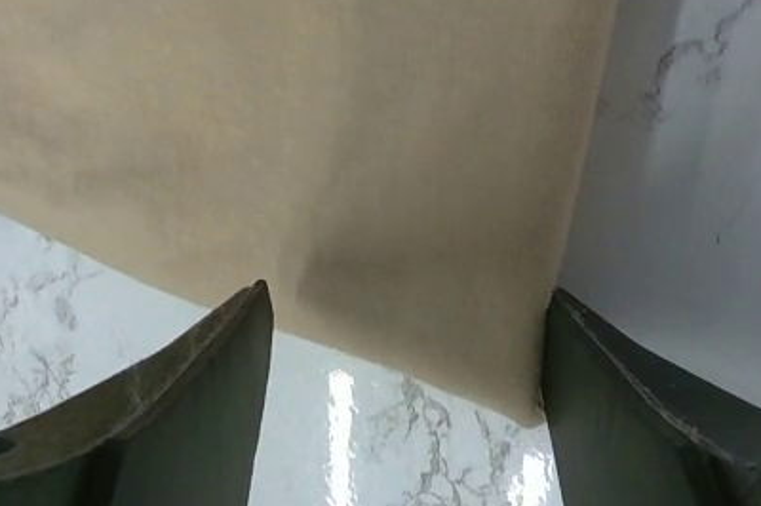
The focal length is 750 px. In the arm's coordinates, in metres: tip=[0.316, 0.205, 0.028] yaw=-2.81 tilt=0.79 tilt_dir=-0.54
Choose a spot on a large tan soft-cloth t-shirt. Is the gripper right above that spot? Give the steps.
Large tan soft-cloth t-shirt: at (236, 16)
Going straight down, the gripper lands at: (417, 298)
Error right in the picture ~ -0.047 m
Error up in the picture ~ 0.056 m
Picture right, in the arm's axes = (cos(yaw), sin(yaw)) = (cos(-2.81), sin(-2.81)) = (-0.946, -0.326)
Picture up, in the arm's axes = (-sin(yaw), cos(yaw)) = (0.326, -0.946)
Move = error right * picture right + error up * picture up = -0.047 * (-0.946, -0.326) + 0.056 * (0.326, -0.946) = (0.063, -0.038) m
New position = tip + move = (0.316, 0.205) + (0.063, -0.038) = (0.379, 0.167) m
Distance to move = sqrt(0.063**2 + (-0.038)**2) = 0.074 m
Lined up (within 0.02 m)? 0.074 >= 0.02, so no
